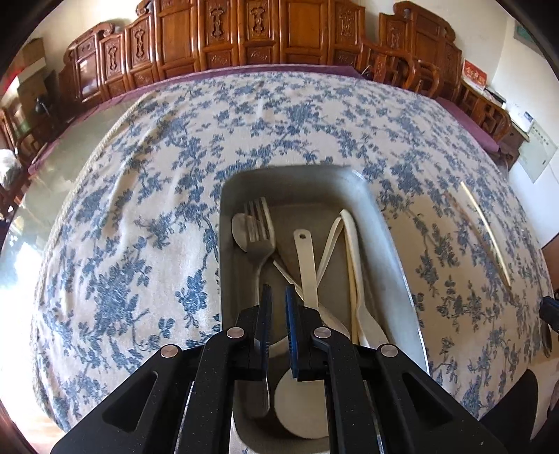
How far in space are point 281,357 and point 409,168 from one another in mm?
302

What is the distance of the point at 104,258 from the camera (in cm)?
18.6

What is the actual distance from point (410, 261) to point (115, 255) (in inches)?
12.56

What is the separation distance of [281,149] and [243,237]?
0.150m

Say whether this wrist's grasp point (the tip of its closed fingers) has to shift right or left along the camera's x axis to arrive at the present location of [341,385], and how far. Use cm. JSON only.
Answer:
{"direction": "right", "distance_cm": 1.9}

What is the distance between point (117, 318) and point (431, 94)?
3.606ft

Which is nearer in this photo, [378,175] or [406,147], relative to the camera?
[378,175]

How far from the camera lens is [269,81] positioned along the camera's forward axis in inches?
16.98

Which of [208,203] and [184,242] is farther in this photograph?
[208,203]

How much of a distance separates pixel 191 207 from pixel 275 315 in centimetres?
14.6

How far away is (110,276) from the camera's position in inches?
6.91

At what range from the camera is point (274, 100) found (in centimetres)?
36.6

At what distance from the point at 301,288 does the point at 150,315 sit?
0.139 meters

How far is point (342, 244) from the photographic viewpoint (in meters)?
0.199

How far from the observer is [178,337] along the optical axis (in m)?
0.152

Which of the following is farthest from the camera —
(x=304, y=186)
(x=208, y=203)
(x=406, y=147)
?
(x=406, y=147)

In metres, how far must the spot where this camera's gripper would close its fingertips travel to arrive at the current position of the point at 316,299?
0.038

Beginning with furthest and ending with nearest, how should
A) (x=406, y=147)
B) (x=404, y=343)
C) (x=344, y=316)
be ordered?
(x=406, y=147) > (x=344, y=316) > (x=404, y=343)

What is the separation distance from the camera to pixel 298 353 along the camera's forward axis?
7.1cm

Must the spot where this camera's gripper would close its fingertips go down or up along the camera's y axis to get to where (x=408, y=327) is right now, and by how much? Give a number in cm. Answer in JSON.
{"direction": "down", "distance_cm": 2.7}

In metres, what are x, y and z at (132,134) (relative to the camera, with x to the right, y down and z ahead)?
(-0.294, -0.208, 0.321)

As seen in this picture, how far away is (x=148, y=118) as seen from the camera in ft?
1.145

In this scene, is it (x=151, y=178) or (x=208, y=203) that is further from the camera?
(x=151, y=178)

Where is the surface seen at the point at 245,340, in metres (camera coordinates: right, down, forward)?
(-0.013, 0.040, 0.076)

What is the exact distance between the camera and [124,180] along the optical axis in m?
0.245

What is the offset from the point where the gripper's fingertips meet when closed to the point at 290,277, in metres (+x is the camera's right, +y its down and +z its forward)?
(0.010, -0.001, 0.048)

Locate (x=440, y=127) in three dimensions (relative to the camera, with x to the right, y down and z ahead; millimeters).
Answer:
(409, -281, 378)
